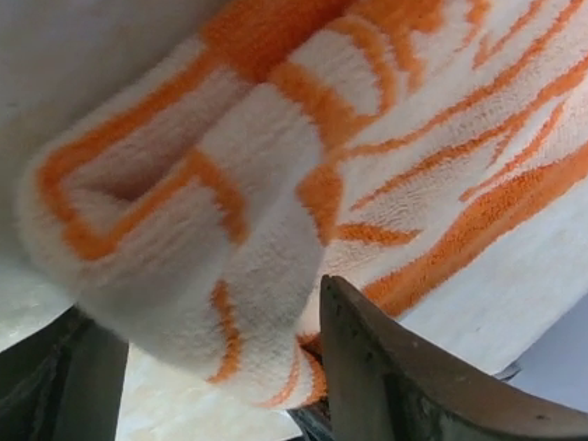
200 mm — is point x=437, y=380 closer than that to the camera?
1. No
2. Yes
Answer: 2
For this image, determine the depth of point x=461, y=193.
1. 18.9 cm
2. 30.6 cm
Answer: 1
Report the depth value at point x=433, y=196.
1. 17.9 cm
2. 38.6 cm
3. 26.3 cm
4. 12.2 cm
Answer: 1
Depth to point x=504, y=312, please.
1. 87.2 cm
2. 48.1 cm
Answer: 2
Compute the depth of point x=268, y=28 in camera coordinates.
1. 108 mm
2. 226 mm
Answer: 1
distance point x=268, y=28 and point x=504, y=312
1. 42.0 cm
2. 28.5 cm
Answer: 1
